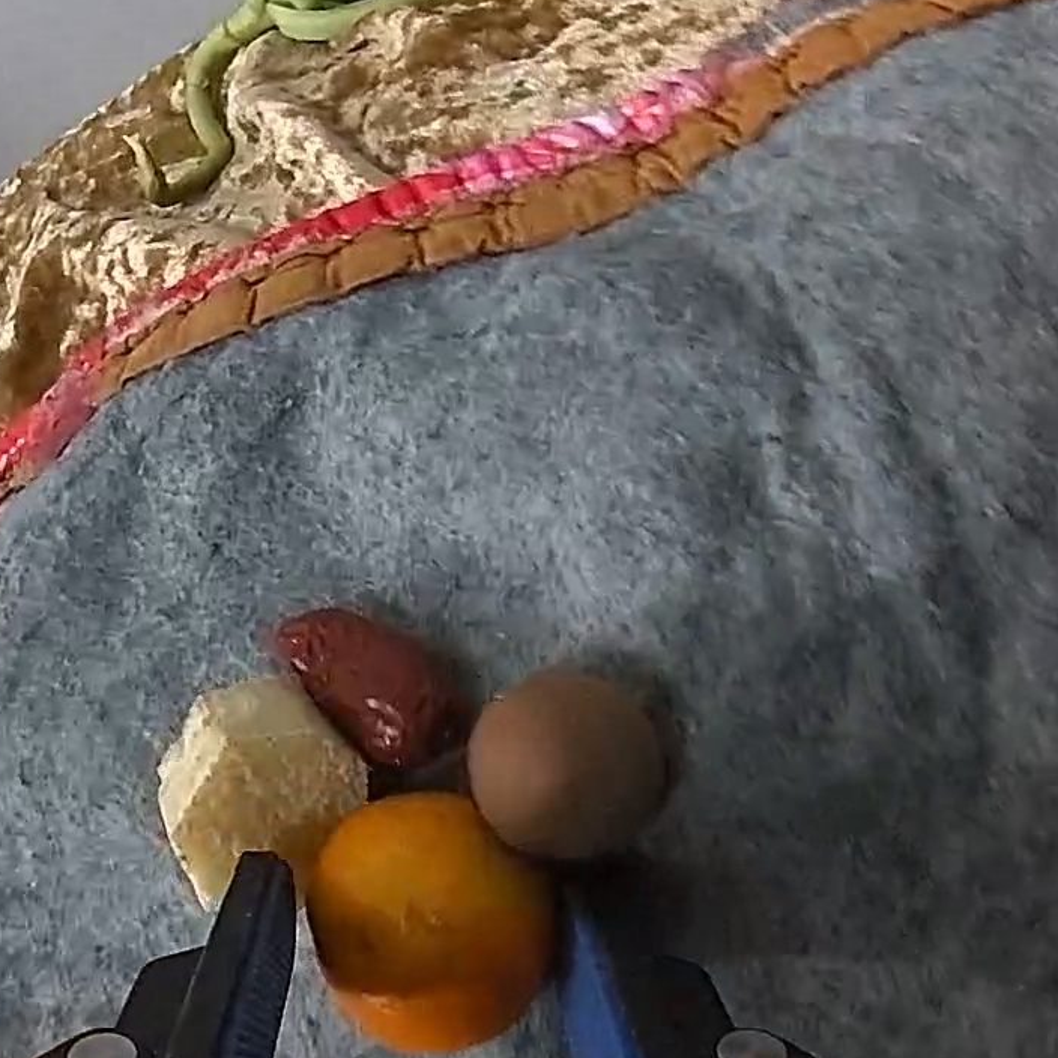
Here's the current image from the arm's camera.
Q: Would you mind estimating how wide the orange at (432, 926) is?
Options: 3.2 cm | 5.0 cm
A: 3.2 cm
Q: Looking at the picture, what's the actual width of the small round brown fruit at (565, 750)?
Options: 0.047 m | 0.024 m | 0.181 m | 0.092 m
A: 0.024 m
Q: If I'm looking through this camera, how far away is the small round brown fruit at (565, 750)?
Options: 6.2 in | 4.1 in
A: 4.1 in
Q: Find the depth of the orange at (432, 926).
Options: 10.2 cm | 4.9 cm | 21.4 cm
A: 10.2 cm
